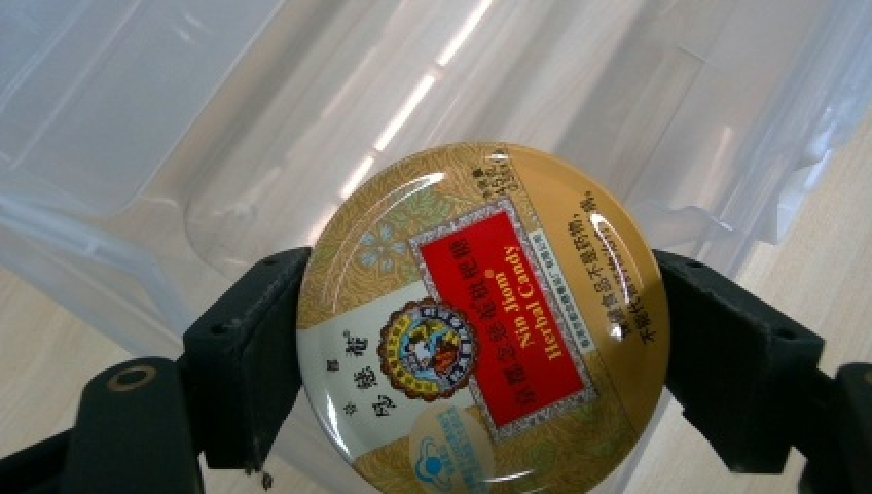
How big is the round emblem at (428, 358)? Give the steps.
Actual span ≈ 1.6 cm
Edge pixels: (415, 303), (438, 395)
Span in pixels = √((438 - 415)² + (395 - 303)²) = 95 px
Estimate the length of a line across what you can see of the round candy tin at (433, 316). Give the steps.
Actual span ≈ 6.6 cm
Edge pixels: (299, 316), (667, 316)
Span in pixels = 667 - 299 = 368 px
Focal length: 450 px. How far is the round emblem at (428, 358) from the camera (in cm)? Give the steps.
Depth = focal length × actual span / span in pixels = 450 × 1.6 / 95 = 7.6 cm
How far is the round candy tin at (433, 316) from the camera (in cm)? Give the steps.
Depth = focal length × actual span / span in pixels = 450 × 6.6 / 368 = 8.1 cm
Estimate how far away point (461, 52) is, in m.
0.220
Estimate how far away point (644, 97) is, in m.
0.218
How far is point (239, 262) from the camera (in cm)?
20.3
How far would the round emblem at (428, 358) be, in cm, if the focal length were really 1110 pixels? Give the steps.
Depth = focal length × actual span / span in pixels = 1110 × 1.6 / 95 = 18.7 cm
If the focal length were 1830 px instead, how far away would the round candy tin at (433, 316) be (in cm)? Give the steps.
Depth = focal length × actual span / span in pixels = 1830 × 6.6 / 368 = 32.8 cm
